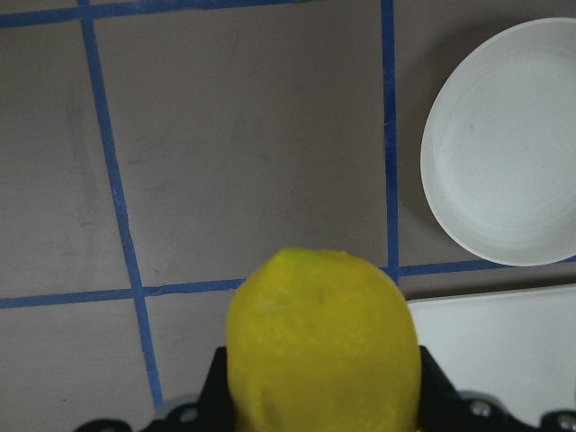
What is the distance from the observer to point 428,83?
0.346 m

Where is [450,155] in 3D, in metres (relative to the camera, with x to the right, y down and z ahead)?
(0.138, -0.052, 0.359)

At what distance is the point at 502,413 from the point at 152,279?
33.5cm

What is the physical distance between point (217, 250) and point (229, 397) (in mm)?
270

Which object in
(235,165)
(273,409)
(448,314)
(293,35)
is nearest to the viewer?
(273,409)

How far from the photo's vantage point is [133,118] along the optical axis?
348 millimetres

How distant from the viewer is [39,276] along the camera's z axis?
1.257ft

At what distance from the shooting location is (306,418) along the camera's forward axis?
0.355 feet

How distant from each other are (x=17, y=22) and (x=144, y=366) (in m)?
0.321

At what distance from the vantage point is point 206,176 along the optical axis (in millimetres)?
363

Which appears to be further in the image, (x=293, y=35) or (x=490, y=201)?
(x=490, y=201)

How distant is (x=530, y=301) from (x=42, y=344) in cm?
47.0

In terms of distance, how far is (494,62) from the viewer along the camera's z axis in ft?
1.102

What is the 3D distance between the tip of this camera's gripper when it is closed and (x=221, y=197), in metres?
0.232

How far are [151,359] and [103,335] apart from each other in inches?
2.01

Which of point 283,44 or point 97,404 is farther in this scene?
point 97,404

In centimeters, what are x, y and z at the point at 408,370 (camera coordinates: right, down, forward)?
(3.2, 4.2, 11.3)

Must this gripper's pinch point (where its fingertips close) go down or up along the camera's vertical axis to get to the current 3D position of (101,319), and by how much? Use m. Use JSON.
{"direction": "down", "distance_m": 0.041}

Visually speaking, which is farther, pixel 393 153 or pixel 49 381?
pixel 49 381

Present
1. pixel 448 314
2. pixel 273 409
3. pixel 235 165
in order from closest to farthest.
pixel 273 409 < pixel 235 165 < pixel 448 314

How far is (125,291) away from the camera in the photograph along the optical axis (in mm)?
389

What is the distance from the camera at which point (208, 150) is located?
1.171 ft

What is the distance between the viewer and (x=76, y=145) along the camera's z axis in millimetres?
353

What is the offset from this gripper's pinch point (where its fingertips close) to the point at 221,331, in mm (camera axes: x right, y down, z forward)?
(-77, 54, 243)

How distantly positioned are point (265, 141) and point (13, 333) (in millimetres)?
303

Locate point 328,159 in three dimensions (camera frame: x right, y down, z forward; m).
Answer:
(0.034, -0.049, 0.361)

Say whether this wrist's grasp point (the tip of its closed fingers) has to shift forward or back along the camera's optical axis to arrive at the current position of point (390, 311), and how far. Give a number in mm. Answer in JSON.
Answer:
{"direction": "back", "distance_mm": 42}
